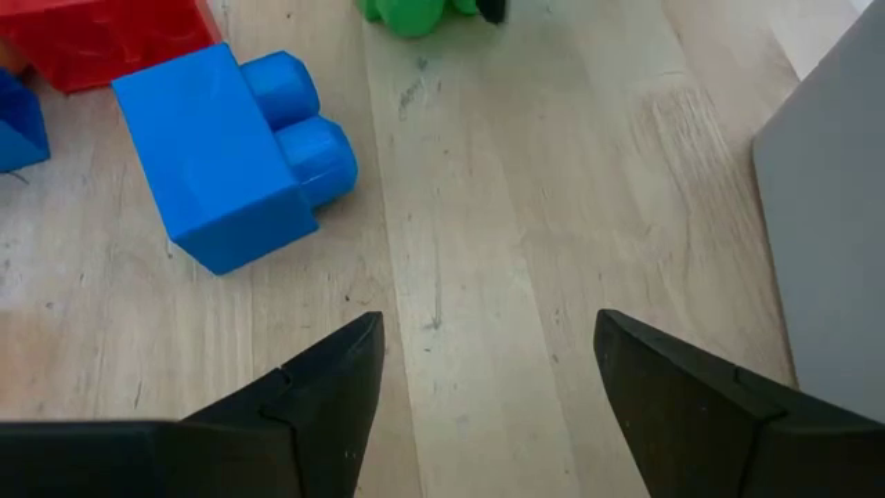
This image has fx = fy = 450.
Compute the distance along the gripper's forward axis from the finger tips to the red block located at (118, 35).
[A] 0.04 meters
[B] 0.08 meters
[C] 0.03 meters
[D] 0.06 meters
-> B
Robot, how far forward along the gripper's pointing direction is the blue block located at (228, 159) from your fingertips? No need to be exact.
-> 0.04 meters
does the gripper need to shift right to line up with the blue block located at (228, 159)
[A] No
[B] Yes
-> A
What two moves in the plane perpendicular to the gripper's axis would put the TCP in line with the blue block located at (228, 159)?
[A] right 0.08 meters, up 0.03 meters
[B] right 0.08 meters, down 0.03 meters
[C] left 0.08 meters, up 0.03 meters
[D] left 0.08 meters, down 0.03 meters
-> C
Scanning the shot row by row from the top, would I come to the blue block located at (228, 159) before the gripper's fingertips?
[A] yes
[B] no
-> A
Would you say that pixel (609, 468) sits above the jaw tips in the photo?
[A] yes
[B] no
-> B
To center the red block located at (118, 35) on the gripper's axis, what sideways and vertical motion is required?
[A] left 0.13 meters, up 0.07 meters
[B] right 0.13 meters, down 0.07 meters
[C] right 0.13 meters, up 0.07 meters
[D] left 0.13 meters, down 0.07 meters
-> A
